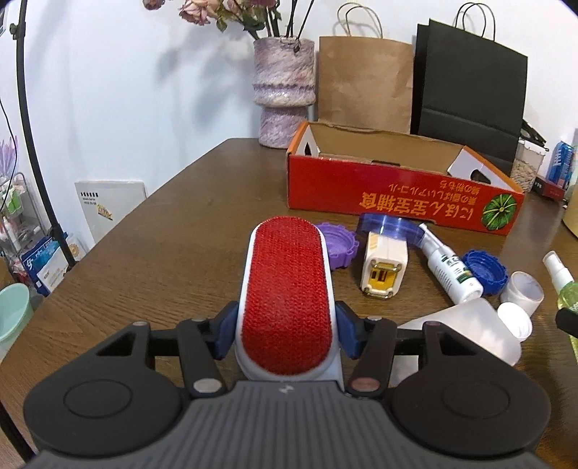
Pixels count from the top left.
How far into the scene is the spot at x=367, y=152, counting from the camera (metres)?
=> around 0.478 metres
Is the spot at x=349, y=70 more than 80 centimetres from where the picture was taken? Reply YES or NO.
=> NO
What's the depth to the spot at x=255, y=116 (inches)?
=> around 24.3 inches
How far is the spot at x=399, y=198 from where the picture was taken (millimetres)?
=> around 291 millimetres
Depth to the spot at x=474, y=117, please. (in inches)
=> around 16.0 inches
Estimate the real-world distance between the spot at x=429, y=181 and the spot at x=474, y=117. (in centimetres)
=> around 31.7 centimetres
